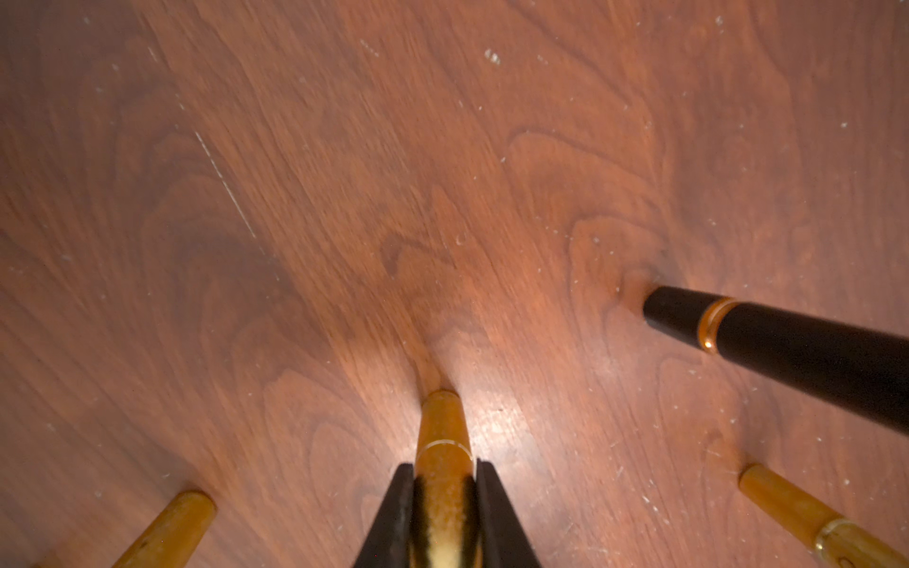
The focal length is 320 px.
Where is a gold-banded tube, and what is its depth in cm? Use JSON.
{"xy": [443, 525], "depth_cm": 7.0}
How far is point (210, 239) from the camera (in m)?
0.117
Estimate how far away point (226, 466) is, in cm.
13.3
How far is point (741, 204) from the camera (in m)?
0.139
